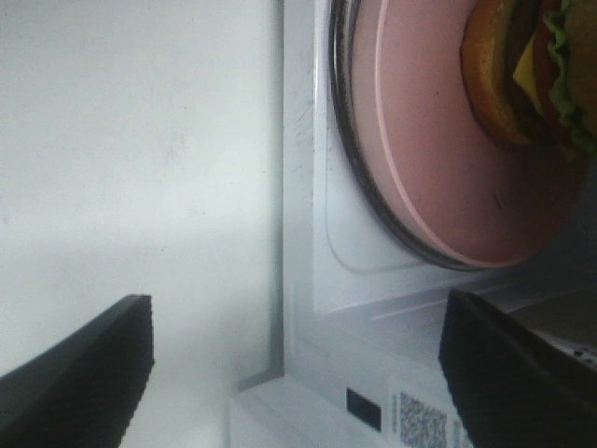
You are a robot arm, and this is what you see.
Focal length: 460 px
- how far to the burger from the fingertips
Report lengths in inches. Number only.
= 8.5
- What's the along-axis gap between the gripper tips and the white microwave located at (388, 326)? Report lengths in inches. Number only.
= 3.3
- Test item: indicate whether the white microwave is located left or right of the gripper.
= right
